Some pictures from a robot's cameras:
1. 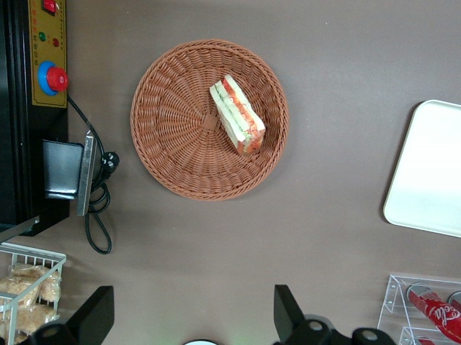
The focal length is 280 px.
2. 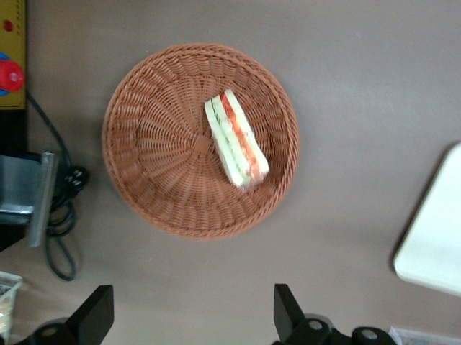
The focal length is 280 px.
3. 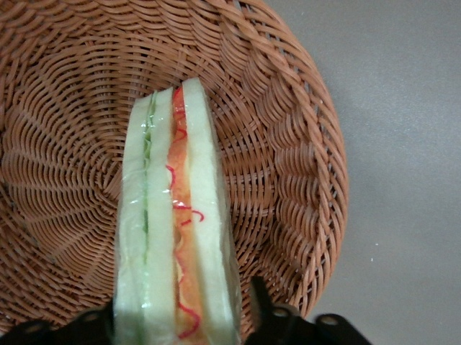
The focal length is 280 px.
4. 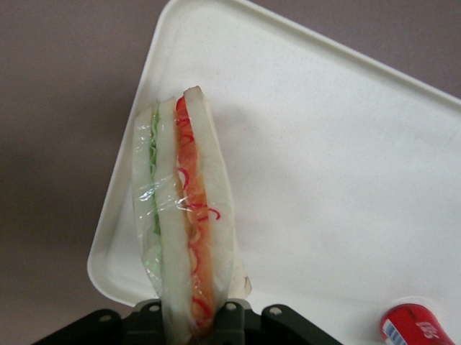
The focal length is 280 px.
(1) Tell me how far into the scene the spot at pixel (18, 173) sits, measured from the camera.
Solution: Its depth is about 23.6 cm.
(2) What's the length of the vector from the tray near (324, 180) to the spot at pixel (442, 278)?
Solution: Around 14.6 cm, point to point.
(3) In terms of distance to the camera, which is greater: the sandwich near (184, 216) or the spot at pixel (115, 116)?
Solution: The spot at pixel (115, 116).
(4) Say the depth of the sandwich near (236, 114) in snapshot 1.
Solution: 46.7 cm, roughly.
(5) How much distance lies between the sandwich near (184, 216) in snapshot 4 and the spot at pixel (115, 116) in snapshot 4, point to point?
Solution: ~13.8 cm
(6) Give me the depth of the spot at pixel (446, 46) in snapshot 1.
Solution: The camera is 53.5 cm from the spot at pixel (446, 46) in snapshot 1.
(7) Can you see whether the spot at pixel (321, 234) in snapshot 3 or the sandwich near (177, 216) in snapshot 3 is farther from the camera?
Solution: The spot at pixel (321, 234) in snapshot 3 is more distant.
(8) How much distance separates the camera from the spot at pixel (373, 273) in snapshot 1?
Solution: Maybe 62.3 cm.
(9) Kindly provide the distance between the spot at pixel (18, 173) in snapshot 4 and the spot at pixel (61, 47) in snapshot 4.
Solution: approx 11.2 cm
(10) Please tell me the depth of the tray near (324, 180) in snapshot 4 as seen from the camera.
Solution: 22.7 cm, roughly.
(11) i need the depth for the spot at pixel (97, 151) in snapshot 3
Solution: The camera is 20.8 cm from the spot at pixel (97, 151) in snapshot 3.
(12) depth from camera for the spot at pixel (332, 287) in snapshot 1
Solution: About 63.0 cm from the camera.
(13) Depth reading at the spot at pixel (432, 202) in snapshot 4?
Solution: 23.0 cm from the camera.
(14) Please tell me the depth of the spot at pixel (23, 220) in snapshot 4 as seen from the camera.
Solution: It's roughly 24.9 cm from the lens.
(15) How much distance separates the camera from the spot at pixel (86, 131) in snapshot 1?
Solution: Looks like 56.6 cm.
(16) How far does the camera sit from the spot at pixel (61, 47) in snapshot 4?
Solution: Looks like 20.7 cm.
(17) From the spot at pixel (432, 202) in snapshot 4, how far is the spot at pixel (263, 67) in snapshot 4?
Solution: I'd say 17.7 cm.
